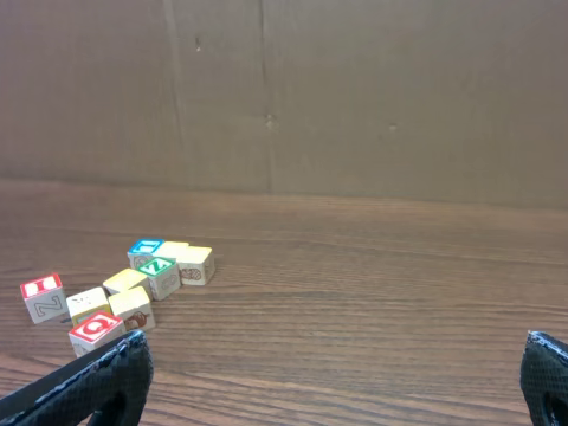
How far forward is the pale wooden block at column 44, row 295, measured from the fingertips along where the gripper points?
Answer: 21.8 centimetres.
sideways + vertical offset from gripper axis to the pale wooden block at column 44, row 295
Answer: Left: 27.3 centimetres, down: 14.9 centimetres.
